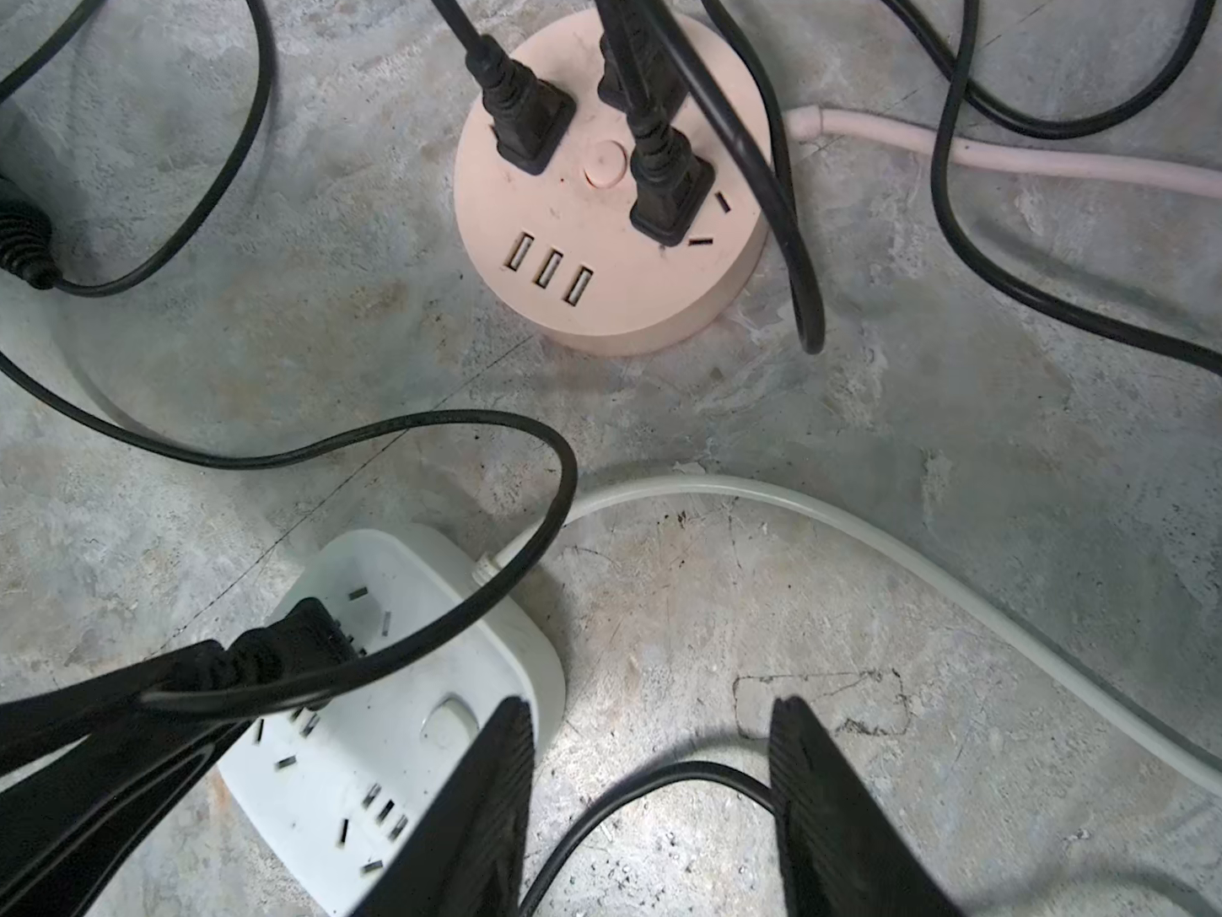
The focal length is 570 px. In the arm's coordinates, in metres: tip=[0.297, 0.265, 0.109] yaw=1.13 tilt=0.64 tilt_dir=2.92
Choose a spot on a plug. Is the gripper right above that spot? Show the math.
Plug: at (528, 106)
Going straight down, the gripper lands at: (691, 617)
Gap right in the image ≈ -0.045 m
Gap up in the image ≈ 0.146 m
Image right, in the arm's axes = (cos(yaw), sin(yaw)) = (cos(1.13), sin(1.13)) = (0.427, 0.904)
Image up, in the arm's axes = (-sin(yaw), cos(yaw)) = (-0.904, 0.427)
Move = gap right × image right + gap up × image up = -0.045 × (0.427, 0.904) + 0.146 × (-0.904, 0.427) = (-0.151, 0.022) m
Target = tip + move = (0.297, 0.265) + (-0.151, 0.022) = (0.146, 0.287) m
Length of the move = √((-0.151)² + 0.022²) = 0.153 m
Lined up (within 0.02 m)? 0.153 ≥ 0.02, so no
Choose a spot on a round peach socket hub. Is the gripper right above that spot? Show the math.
Round peach socket hub: at (618, 293)
Going straight down, the gripper lands at: (691, 617)
Gap right in the image ≈ -0.021 m
Gap up in the image ≈ 0.098 m
Image right, in the arm's axes = (cos(yaw), sin(yaw)) = (cos(1.13), sin(1.13)) = (0.427, 0.904)
Image up, in the arm's axes = (-sin(yaw), cos(yaw)) = (-0.904, 0.427)
Move = gap right × image right + gap up × image up = -0.021 × (0.427, 0.904) + 0.098 × (-0.904, 0.427) = (-0.098, 0.023) m
Target = tip + move = (0.297, 0.265) + (-0.098, 0.023) = (0.199, 0.288) m
Length of the move = √((-0.098)² + 0.023²) = 0.101 m
Lined up (within 0.02 m)? 0.101 ≥ 0.02, so no
